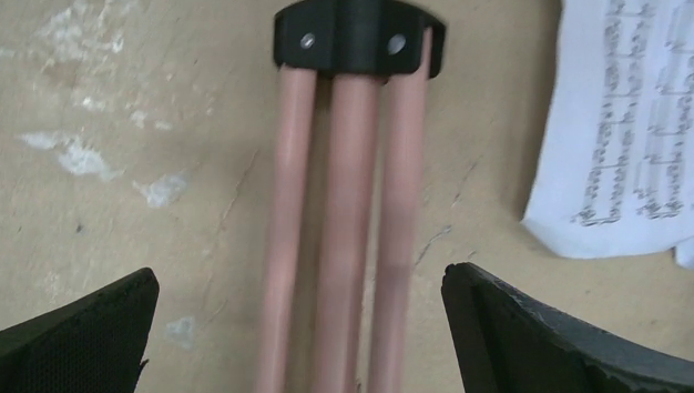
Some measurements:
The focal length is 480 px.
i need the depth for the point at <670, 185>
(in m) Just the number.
0.261

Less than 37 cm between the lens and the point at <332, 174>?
yep

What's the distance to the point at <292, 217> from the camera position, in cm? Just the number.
18.3

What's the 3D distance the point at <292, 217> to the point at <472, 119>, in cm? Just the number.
10.8

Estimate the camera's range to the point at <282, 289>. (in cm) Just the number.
18.2

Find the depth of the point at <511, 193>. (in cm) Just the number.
25.0

